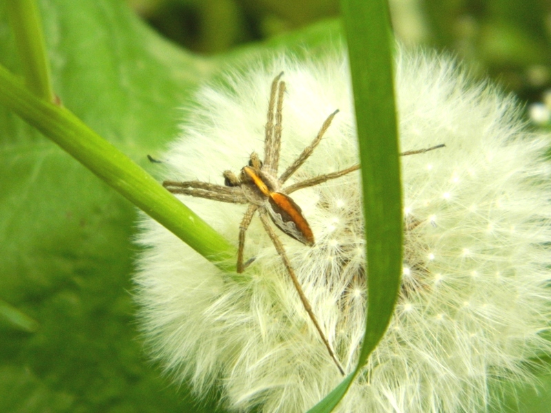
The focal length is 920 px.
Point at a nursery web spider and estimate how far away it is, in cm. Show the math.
Pixel: (272, 192)
Edges: (274, 78), (342, 374)
Size in pixels = sqrt((342 - 274)^2 + (374 - 78)^2) = 304 px
Actual size ≈ 3.5 cm
Depth = focal length * actual size / size in pixels = 920 * 3.5 / 304 = 10.6 cm
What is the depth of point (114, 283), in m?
0.121
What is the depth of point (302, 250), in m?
0.103
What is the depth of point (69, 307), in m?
0.119
